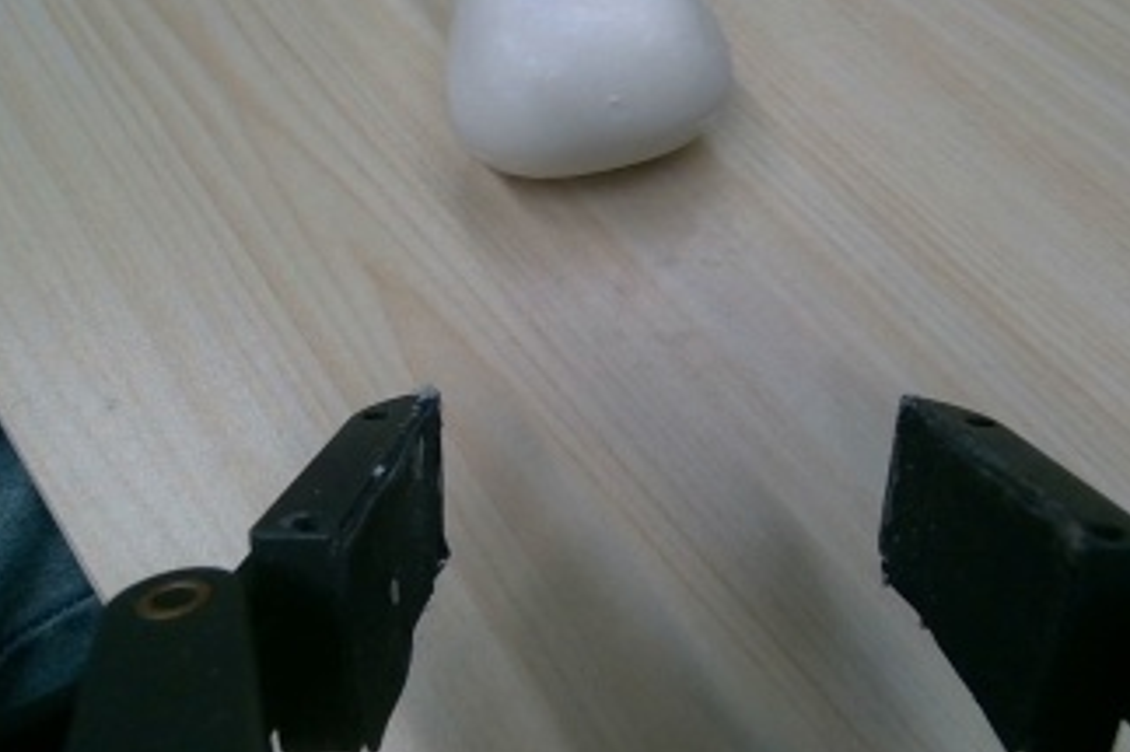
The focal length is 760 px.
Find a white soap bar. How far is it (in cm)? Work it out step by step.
Location: (589, 68)
Edges: (449, 73), (729, 73)
Apparent span = 729 - 449 = 280 px
Physical span: about 5.0 cm
Depth = focal length * physical span / apparent span = 760 * 5.0 / 280 = 13.6 cm
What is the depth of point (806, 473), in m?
0.132
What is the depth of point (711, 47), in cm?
13.3
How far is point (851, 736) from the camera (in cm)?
11.8
